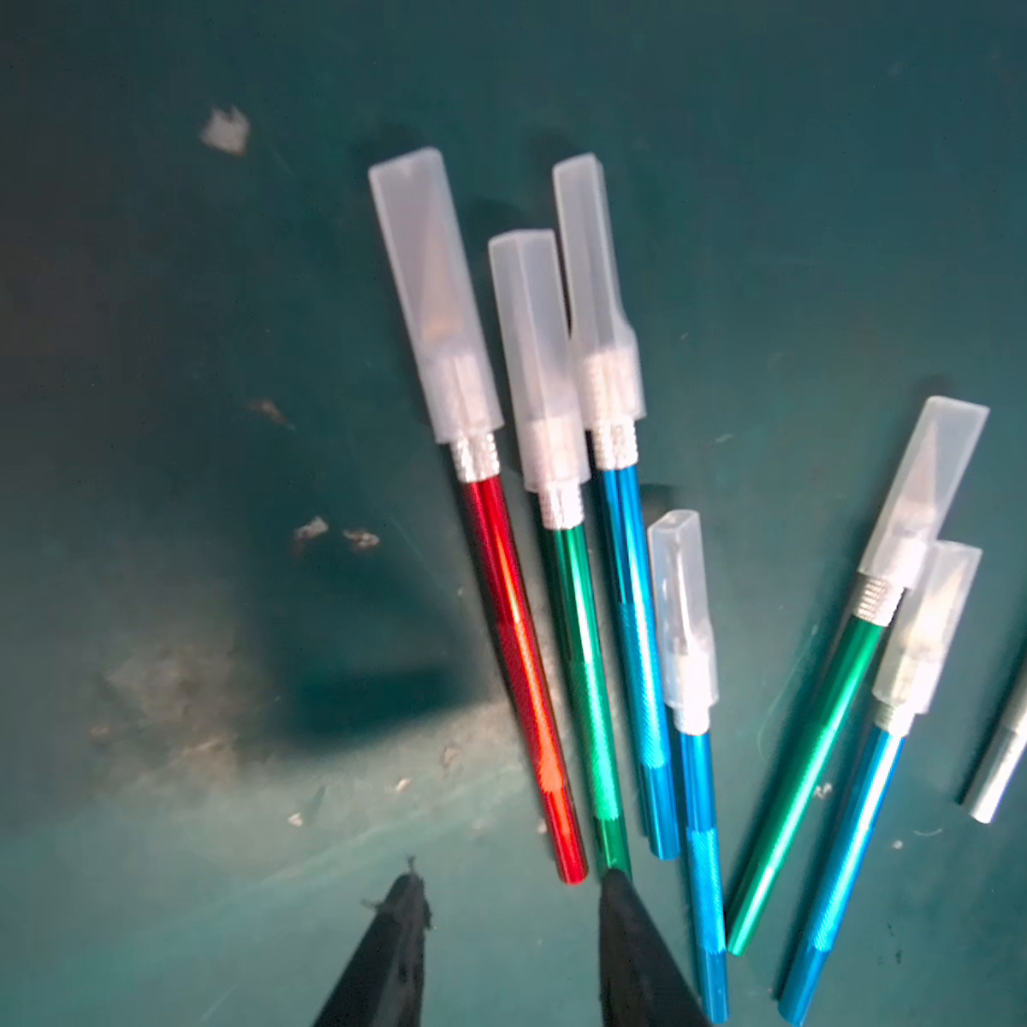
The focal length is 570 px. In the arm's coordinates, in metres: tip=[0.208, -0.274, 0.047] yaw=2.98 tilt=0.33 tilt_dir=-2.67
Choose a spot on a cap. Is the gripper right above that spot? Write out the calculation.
Cap: at (409, 180)
Where the gripper would land: (470, 746)
Error right in the picture ≈ -0.009 m
Error up in the picture ≈ 0.103 m
Picture right, in the arm's axes = (cos(yaw), sin(yaw)) = (cos(2.98), sin(2.98)) = (-0.987, 0.161)
Picture up, in the arm's axes = (-sin(yaw), cos(yaw)) = (-0.161, -0.987)
Move = error right × picture right + error up × picture up = -0.009 × (-0.987, 0.161) + 0.103 × (-0.161, -0.987) = (-0.008, -0.103) m
New position = tip + move = (0.208, -0.274) + (-0.008, -0.103) = (0.200, -0.377) m
Distance to move = √((-0.008)² + (-0.103)²) = 0.103 m
Lined up (within 0.02 m)? 0.103 ≥ 0.02, so no
